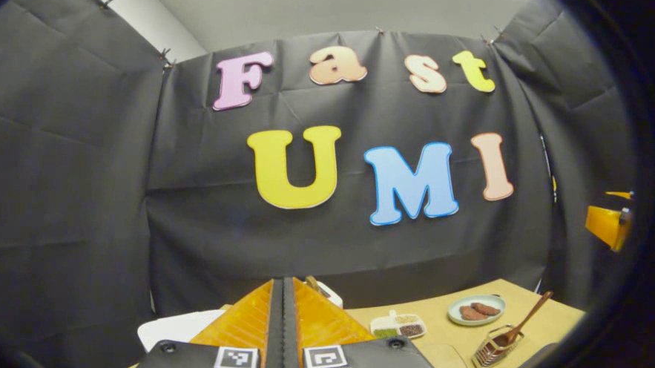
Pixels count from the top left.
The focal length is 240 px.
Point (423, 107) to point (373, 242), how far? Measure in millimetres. 644 mm
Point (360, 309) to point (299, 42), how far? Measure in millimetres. 1408 mm
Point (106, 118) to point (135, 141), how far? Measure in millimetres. 223 mm
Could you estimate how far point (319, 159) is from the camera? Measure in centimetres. 87.0 cm
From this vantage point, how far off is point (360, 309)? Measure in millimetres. 807 mm
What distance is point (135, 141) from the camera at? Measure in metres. 0.822 m
